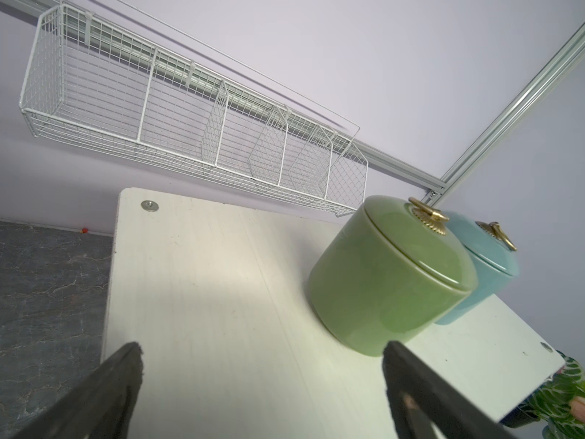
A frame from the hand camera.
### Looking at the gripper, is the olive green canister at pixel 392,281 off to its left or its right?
For the olive green canister at pixel 392,281, it's right.

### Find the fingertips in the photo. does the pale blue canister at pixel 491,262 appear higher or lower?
The pale blue canister at pixel 491,262 is higher in the photo.

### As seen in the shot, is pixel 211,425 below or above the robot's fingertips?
In the shot, pixel 211,425 is below the robot's fingertips.

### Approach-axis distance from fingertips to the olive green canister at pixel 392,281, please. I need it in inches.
Roughly 1.8 inches ahead of the tips.

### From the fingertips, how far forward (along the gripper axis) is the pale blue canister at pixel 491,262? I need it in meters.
0.093 meters in the pointing direction.

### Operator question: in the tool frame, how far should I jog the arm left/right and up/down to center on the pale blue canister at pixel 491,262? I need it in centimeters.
The alignment correction needed for the pale blue canister at pixel 491,262 in the gripper's own frame is 18.2 centimeters to the right and 2.8 centimeters down.

